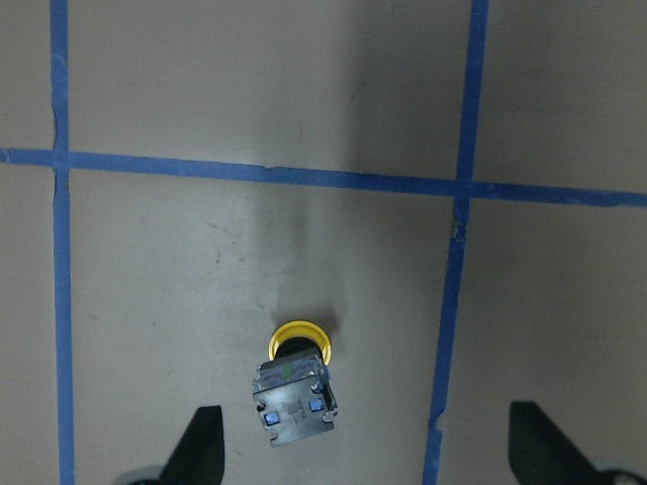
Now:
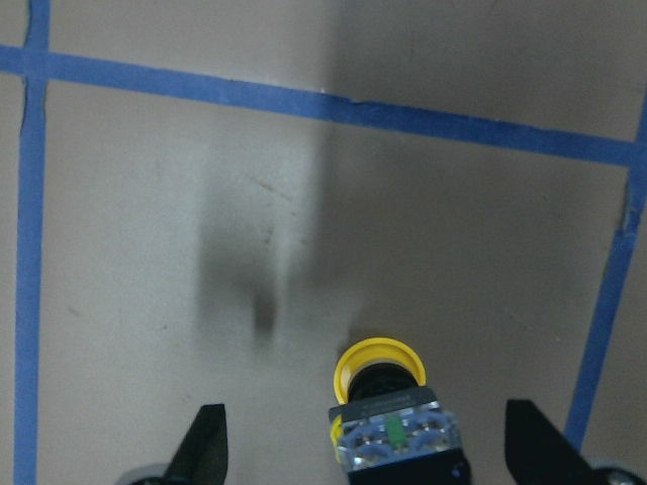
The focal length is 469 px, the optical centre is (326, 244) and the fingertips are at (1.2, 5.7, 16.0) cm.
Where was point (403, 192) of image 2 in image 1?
[304, 223]
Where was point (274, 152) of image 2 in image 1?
[217, 203]
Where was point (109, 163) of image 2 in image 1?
[111, 218]
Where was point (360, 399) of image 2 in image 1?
[277, 358]
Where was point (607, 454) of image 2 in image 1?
[466, 396]
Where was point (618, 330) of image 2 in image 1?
[461, 306]
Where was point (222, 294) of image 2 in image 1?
[191, 299]
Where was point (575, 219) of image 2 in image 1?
[422, 233]
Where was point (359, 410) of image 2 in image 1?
[271, 363]
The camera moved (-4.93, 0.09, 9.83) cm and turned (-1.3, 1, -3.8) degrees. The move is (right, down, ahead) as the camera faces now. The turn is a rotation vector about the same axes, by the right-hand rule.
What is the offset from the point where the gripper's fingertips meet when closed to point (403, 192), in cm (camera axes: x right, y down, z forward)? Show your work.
Match in image 1: (304, 223)
Lens distortion: small
With the camera's turn undone = (304, 223) rotated by (1.3, -1, 3.8) degrees = (298, 211)
Shift in x = 298 - 403 = -105 px
Pixels from centre = 298 - 326 = -28 px
Depth = (focal length * move right - pixels from centre * move ahead) / shift = (469 * (-4.93) - (-28) * 9.83) / (-105) = (-2312.17 - (-275.24)) / (-105) = -2036.93 / (-105) = 19.4 cm
Right of the camera = (x - centre x) * depth / focal length = (403 - 326) * 19.4 / 469 = 3.2 cm
Down from the camera = (y - centre y) * depth / focal length = (192 - 244) * 19.4 / 469 = -2.2 cm
Offset = (right, down, depth) - fingertips = (3.2, -2.2, 19.4) - (1.2, 5.7, 16.0) = (2.0, -7.9, 3.4) cm
Between the fingers? no
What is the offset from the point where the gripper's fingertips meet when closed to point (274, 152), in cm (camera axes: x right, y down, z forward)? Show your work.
Match in image 1: (217, 203)
Lens distortion: small
With the camera's turn undone = (217, 203) rotated by (1.3, -1, 3.8) degrees = (211, 185)
Shift in x = 211 - 274 = -63 px
Pixels from centre = 211 - 326 = -115 px
Depth = (focal length * move right - pixels from centre * move ahead) / shift = (469 * (-4.93) - (-115) * 9.83) / (-63) = (-2312.17 - (-1130.45)) / (-63) = -1181.72 / (-63) = 18.8 cm
Right of the camera = (x - centre x) * depth / focal length = (274 - 326) * 18.8 / 469 = -2.1 cm
Down from the camera = (y - centre y) * depth / focal length = (152 - 244) * 18.8 / 469 = -3.7 cm
Offset = (right, down, depth) - fingertips = (-2.1, -3.7, 18.8) - (1.2, 5.7, 16.0) = (-3.3, -9.4, 2.8) cm
Between the fingers? no
